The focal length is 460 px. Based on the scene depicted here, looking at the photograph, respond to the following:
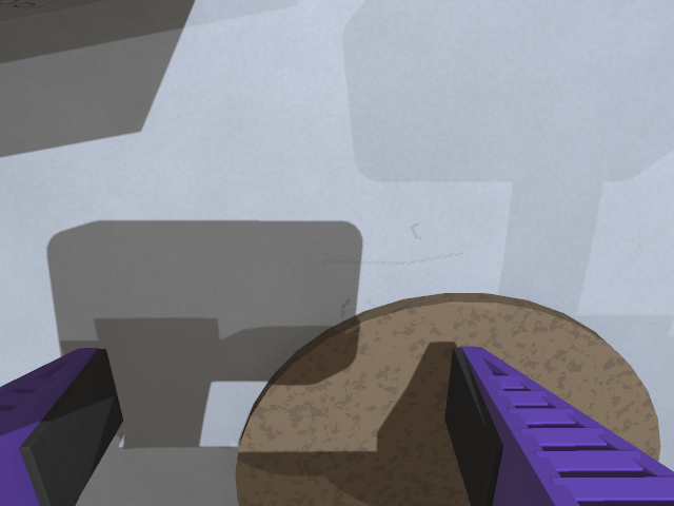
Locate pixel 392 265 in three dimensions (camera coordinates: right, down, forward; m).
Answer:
(0.011, 0.002, 0.092)

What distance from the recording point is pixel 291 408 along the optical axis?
0.327 ft

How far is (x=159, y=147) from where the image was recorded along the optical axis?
8.2 cm

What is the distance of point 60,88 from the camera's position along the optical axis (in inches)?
3.09

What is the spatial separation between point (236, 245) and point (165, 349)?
2.9 cm

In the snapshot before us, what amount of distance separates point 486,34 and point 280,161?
1.61 inches

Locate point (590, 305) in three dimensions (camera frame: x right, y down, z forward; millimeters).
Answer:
(53, 11, 96)

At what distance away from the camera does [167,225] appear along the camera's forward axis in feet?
0.289

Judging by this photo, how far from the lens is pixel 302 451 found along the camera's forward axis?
4.11 inches

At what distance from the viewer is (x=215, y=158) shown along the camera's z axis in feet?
0.273

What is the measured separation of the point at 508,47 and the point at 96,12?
0.223 ft

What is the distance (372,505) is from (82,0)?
0.118m

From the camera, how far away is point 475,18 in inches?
2.97

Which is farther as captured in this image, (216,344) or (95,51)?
(216,344)

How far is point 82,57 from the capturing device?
77mm
